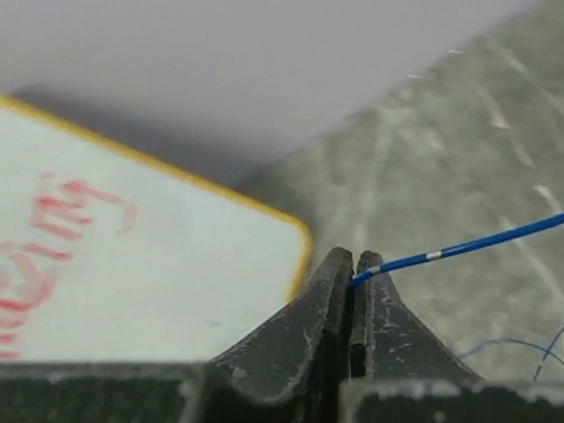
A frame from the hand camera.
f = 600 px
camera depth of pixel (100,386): 0.04 meters
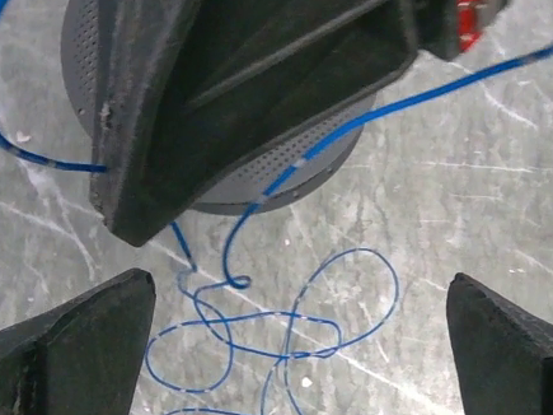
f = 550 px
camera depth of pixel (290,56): 0.12 meters
